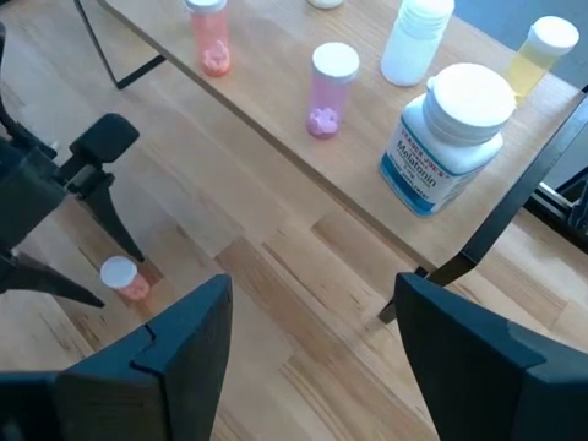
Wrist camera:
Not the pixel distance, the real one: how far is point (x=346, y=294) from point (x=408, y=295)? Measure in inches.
11.6 in

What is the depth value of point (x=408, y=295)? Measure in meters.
0.097 m

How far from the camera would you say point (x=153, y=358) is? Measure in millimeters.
61 mm

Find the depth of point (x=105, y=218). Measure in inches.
12.3 in

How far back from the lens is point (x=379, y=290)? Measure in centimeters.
39.1 cm

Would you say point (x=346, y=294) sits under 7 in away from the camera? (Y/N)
N

